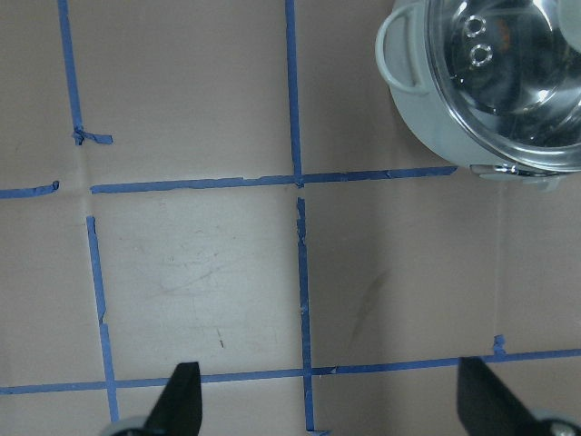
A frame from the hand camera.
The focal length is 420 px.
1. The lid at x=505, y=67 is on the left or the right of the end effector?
right
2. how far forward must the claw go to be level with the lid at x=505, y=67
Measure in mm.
279 mm
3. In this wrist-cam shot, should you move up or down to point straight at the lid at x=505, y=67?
up
